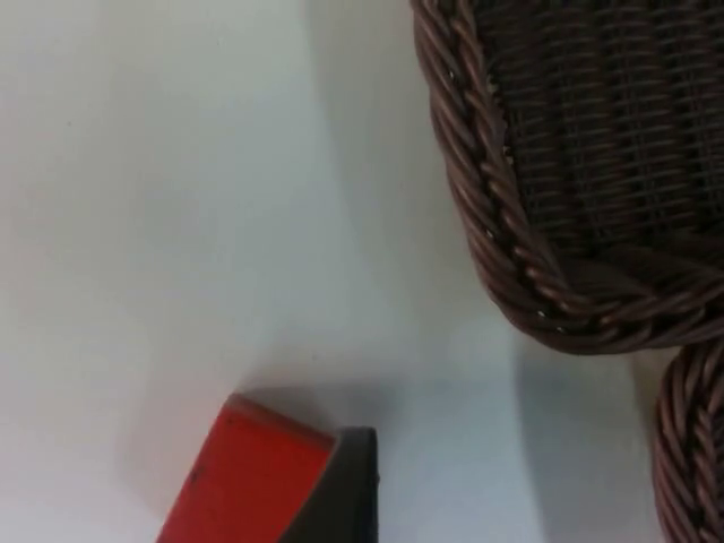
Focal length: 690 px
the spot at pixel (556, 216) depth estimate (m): 0.243
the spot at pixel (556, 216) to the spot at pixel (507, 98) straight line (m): 0.045
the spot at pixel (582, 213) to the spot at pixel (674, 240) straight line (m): 0.034
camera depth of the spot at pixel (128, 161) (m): 0.239
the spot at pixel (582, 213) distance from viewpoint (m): 0.244
